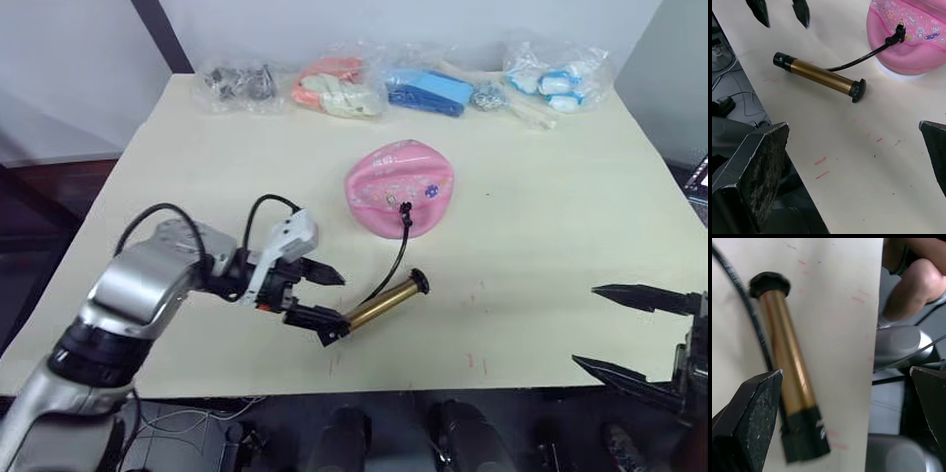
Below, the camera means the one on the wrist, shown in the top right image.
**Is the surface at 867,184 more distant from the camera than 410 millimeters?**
no

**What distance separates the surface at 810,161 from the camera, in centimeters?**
28.4 centimeters

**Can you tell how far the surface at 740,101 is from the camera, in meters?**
1.167 meters

